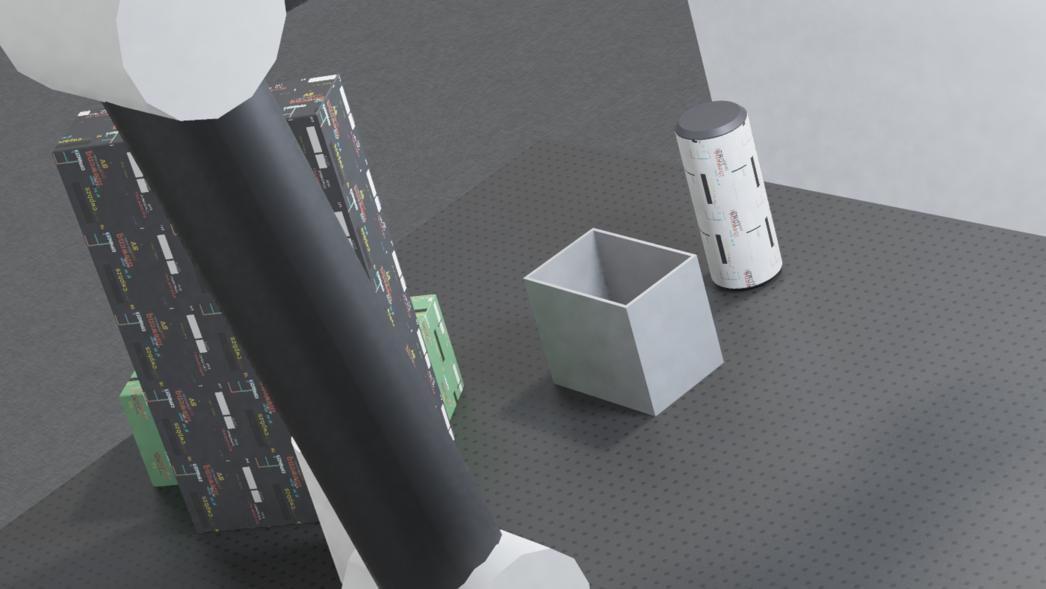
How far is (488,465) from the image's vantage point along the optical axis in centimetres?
181.1

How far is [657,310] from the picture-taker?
5.876 ft

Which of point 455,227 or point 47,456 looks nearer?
point 455,227

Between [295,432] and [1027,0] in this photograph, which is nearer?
[295,432]

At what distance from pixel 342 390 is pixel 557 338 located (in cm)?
52.0

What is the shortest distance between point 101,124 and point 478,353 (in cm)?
37.5

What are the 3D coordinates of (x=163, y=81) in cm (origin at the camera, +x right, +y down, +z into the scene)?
(-16.4, -9.7, 120.0)

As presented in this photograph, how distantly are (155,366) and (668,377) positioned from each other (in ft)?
1.145

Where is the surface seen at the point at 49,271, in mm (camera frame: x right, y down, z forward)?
(-800, -39, 4456)

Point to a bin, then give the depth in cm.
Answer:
(630, 338), 178.4 cm

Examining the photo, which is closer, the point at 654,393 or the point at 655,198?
the point at 654,393

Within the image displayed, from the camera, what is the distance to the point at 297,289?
130.5cm

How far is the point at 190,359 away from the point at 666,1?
311.6 centimetres

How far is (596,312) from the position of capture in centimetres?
179.7

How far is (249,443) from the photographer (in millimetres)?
1778

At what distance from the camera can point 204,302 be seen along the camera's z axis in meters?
1.723

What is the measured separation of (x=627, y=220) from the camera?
81.34 inches

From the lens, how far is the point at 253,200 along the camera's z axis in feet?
4.177
